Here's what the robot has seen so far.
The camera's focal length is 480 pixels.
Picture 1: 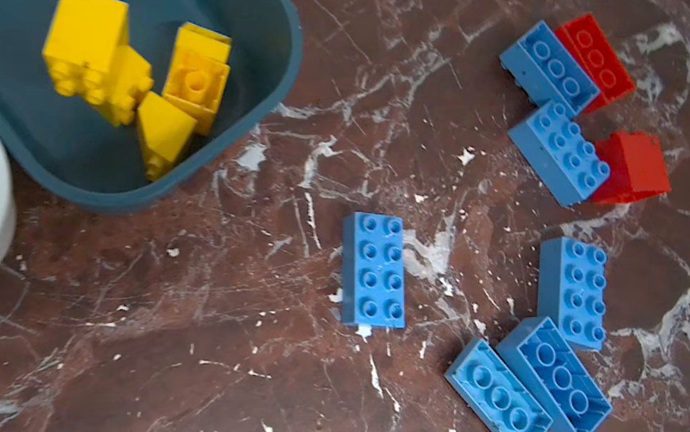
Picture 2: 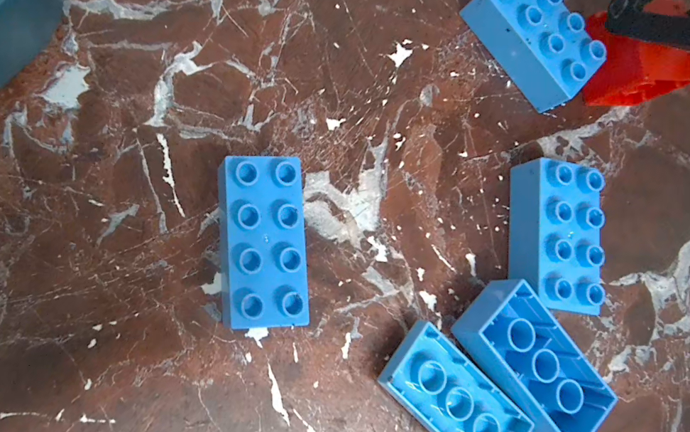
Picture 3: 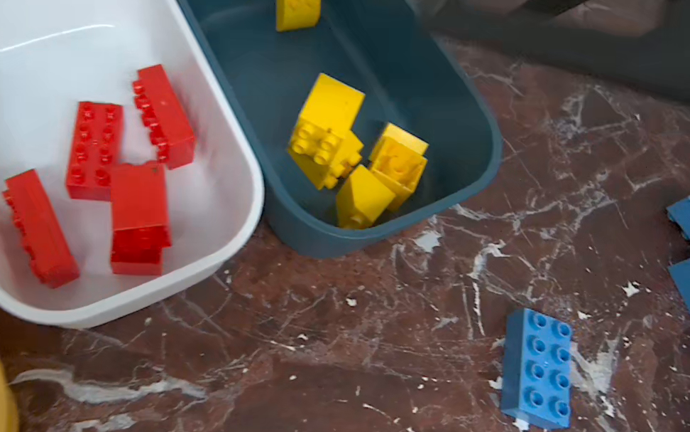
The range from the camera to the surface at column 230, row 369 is 11.4 inches.
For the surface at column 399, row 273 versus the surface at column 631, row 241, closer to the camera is the surface at column 399, row 273.
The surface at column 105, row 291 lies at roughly 10.9 inches from the camera.
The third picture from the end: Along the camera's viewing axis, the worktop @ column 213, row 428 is 10.2 inches out.
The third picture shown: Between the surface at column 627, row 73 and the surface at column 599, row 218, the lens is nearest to the surface at column 627, row 73.
